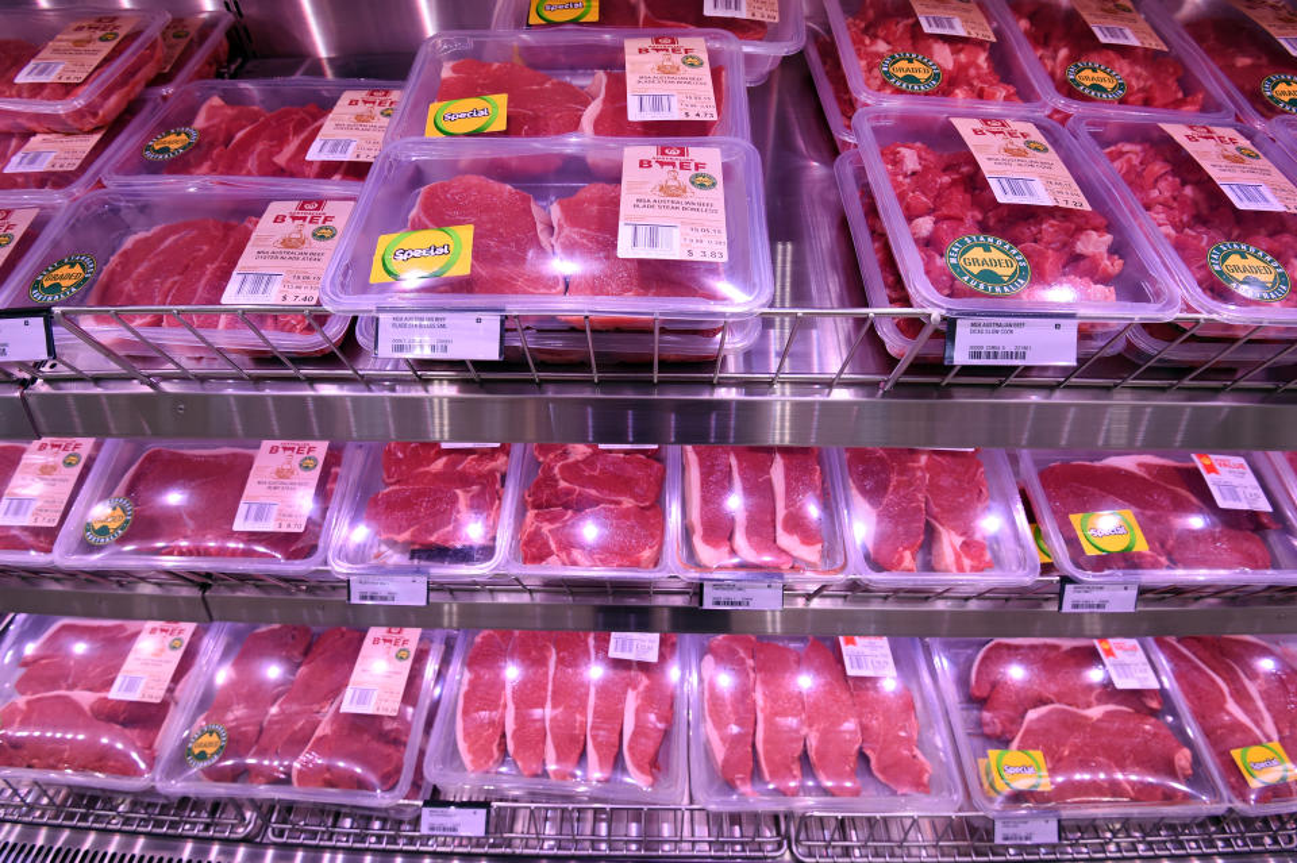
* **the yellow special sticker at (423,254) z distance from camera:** 17.8 inches
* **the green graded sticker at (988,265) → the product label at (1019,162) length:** 4.1 inches
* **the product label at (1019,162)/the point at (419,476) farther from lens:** The point at (419,476)
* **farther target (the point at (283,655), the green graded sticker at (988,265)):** The point at (283,655)
